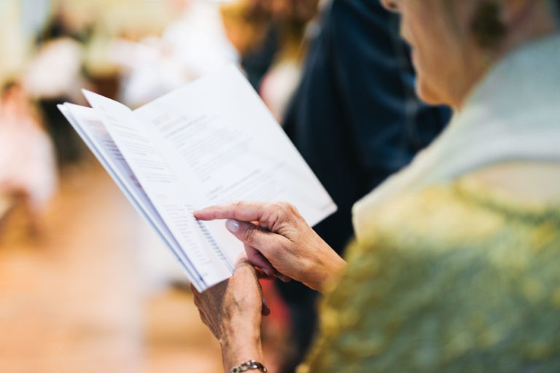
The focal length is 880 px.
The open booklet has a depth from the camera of 75.8 cm.
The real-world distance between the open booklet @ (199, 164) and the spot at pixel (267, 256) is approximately 10.1 cm.
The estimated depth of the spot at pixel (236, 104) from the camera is 79.9 cm.
